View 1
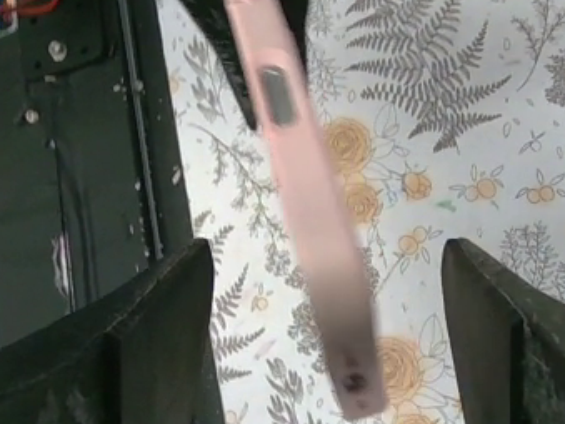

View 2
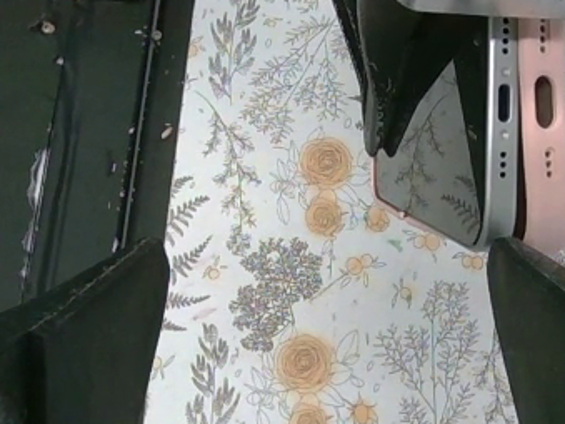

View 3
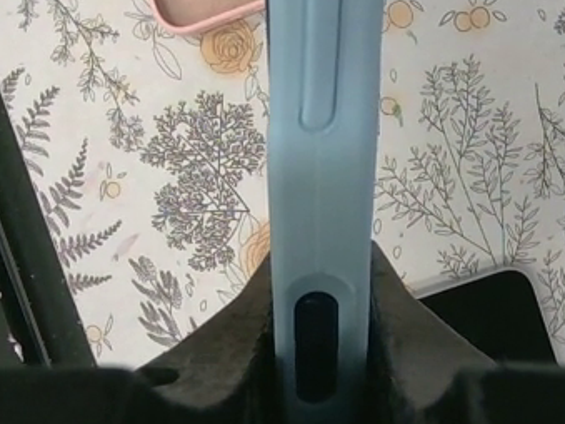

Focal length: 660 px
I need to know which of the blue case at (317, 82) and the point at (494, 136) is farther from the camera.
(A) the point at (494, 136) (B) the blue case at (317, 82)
(A)

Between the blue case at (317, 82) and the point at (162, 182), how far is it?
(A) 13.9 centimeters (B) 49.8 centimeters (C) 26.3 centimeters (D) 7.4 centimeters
(C)

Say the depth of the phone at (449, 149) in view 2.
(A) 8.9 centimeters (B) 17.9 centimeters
(B)

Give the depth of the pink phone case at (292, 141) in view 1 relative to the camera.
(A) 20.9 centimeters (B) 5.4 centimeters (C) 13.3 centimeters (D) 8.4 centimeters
(C)

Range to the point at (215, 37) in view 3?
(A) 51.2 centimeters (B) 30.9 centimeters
(B)

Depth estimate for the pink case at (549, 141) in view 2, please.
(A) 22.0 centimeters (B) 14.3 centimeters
(B)

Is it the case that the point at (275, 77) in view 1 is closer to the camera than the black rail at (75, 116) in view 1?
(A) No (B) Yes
(B)

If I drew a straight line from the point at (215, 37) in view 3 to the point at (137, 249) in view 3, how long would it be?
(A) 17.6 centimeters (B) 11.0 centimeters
(B)

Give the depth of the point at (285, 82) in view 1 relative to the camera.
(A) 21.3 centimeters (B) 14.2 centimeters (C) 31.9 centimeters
(B)

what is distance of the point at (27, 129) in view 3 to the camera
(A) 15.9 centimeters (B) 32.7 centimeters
(B)

